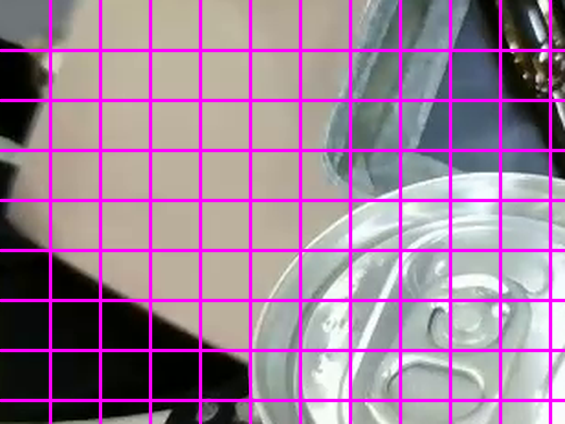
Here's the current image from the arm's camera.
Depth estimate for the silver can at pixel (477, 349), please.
~8.3 cm
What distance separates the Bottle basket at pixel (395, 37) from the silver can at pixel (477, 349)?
~35.9 cm
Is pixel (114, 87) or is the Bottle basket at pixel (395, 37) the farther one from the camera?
pixel (114, 87)
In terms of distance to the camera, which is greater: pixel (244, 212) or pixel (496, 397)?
pixel (244, 212)
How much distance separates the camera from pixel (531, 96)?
~37.9 cm
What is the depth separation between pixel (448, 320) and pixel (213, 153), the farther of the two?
~43.2 cm
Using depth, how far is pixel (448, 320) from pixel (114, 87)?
~53.3 cm
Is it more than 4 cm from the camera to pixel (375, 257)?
yes
